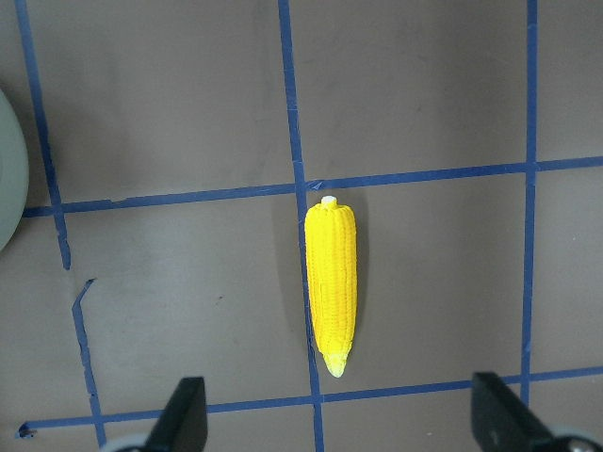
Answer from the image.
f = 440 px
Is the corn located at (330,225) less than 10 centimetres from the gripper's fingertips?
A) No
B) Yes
A) No
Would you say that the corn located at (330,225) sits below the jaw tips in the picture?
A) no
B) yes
A) no
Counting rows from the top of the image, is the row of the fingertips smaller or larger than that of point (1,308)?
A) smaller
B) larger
B) larger
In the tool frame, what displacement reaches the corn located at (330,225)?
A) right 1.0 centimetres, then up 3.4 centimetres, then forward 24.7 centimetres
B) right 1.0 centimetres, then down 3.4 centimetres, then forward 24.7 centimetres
A) right 1.0 centimetres, then up 3.4 centimetres, then forward 24.7 centimetres
